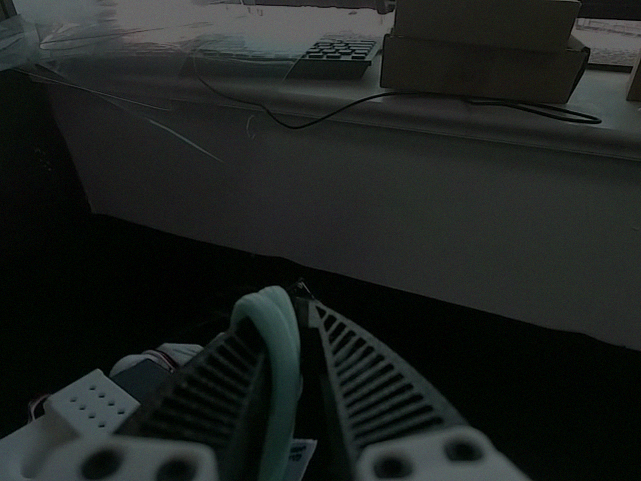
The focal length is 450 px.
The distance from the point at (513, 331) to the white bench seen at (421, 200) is 211 millimeters.
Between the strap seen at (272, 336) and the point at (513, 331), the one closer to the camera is the strap seen at (272, 336).
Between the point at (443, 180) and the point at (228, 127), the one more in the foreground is the point at (443, 180).
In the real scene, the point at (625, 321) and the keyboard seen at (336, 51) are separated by 429 millimeters, point to point.
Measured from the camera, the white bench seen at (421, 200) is 500 millimeters away.
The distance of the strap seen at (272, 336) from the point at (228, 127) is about 480 millimeters.
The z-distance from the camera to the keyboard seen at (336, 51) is 489 millimeters.
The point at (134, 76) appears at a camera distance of 540 millimeters.
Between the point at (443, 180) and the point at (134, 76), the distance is 377 millimeters.
